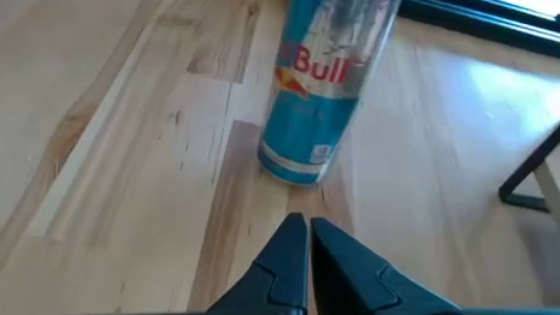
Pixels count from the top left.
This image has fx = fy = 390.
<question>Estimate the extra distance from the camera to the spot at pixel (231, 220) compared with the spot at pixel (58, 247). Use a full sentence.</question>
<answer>The spot at pixel (231, 220) sits deeper in the scene than the spot at pixel (58, 247), by 32mm.</answer>
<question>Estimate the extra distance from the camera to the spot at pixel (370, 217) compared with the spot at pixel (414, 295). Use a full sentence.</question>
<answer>The spot at pixel (370, 217) sits deeper in the scene than the spot at pixel (414, 295), by 187mm.</answer>
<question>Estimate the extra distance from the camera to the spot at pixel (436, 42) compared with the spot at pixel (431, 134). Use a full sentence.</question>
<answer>The spot at pixel (436, 42) sits deeper in the scene than the spot at pixel (431, 134), by 103mm.</answer>
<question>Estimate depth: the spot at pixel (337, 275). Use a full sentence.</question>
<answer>Relative to the camera, the spot at pixel (337, 275) sits at a depth of 72mm.</answer>
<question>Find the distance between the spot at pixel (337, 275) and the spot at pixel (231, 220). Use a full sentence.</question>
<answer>The distance of the spot at pixel (337, 275) from the spot at pixel (231, 220) is about 158mm.</answer>
